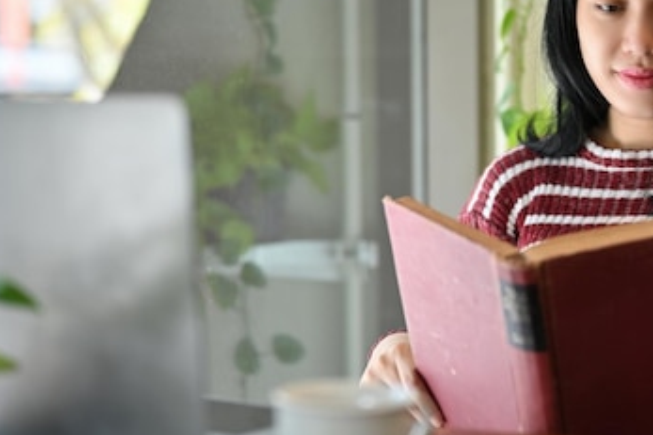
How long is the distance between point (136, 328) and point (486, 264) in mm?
310

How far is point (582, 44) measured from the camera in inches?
62.6

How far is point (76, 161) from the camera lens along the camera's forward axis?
35.3 inches

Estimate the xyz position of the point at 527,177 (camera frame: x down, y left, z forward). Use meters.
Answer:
(-0.05, -0.23, 1.67)

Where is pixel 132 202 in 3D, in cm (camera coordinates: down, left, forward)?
(-1, 12, 87)

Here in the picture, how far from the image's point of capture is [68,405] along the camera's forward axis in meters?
0.93

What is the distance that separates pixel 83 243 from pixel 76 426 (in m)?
0.12

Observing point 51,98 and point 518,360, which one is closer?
point 51,98

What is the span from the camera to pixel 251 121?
6.34 ft

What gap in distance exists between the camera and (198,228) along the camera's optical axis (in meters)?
0.86

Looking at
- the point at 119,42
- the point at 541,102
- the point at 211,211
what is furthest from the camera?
the point at 119,42

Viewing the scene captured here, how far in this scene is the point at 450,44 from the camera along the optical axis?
2.23 meters

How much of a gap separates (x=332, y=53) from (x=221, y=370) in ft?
1.89

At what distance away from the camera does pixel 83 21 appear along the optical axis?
4.53 m

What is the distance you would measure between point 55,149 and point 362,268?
1.23 metres

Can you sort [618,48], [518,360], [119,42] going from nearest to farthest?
[518,360] < [618,48] < [119,42]

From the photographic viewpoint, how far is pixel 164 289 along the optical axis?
867mm

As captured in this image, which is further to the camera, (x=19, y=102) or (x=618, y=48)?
(x=618, y=48)

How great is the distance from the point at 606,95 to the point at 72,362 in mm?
826

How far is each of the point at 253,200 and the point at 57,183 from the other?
1.01m

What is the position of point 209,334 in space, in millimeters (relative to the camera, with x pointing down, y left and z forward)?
(144, 144, 1783)

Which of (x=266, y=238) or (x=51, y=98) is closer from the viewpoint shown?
(x=51, y=98)

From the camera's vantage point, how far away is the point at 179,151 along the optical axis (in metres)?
0.84
